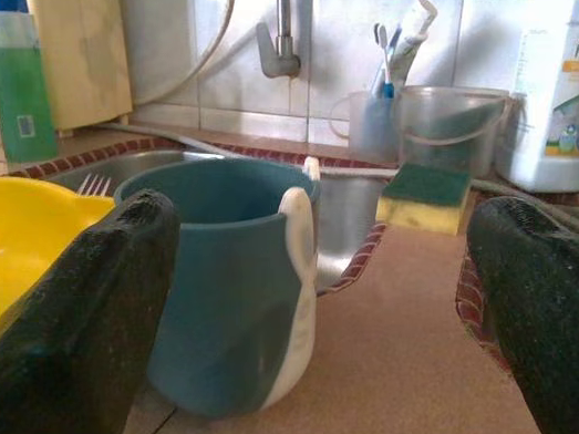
* **farther of point x=80, y=285 and point x=115, y=155:** point x=115, y=155
* **point x=171, y=390 camera range (centimetres):** 18.4
* **farther target (point x=269, y=233, point x=323, y=410):** point x=323, y=410
* **point x=530, y=229 camera range (centimetres):** 8.1
* **point x=304, y=280 depth (from camera) (centimetres):** 17.2
